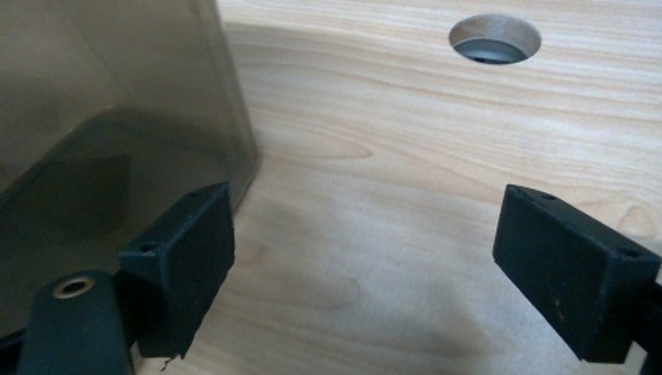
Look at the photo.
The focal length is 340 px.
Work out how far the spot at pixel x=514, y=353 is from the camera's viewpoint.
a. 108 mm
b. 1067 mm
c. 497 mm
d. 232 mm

a

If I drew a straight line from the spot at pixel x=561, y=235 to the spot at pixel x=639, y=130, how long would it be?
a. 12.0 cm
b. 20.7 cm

a

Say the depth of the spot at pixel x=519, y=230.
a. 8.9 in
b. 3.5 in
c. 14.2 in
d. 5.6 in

b

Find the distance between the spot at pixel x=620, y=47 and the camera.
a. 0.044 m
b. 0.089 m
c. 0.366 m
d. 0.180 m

d

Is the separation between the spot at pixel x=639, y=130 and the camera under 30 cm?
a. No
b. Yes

b

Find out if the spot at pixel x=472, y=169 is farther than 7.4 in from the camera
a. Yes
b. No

b

